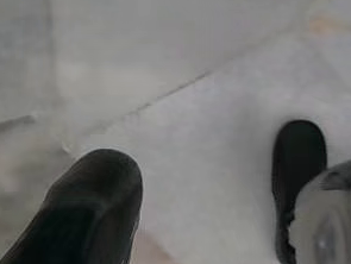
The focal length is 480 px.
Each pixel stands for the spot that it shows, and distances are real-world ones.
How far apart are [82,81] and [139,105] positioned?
0.077 meters

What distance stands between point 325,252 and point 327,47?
0.348 metres

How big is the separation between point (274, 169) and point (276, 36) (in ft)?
0.541

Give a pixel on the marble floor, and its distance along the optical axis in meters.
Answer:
(150,21), 0.610 meters

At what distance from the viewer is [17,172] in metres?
0.641

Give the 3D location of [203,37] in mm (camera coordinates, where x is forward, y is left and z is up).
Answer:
(603, -37, 116)

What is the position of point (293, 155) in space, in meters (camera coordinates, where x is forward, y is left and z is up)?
(0.564, -0.142, -0.028)

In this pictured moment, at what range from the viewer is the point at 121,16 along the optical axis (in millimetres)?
614

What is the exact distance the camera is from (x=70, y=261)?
0.210 ft

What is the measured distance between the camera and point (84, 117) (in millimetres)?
626

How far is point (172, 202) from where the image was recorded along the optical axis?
0.614 metres

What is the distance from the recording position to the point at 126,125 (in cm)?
61.9

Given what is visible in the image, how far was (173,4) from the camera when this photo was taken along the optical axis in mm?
606

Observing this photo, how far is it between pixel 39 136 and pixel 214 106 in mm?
225

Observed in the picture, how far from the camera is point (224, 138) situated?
604 mm
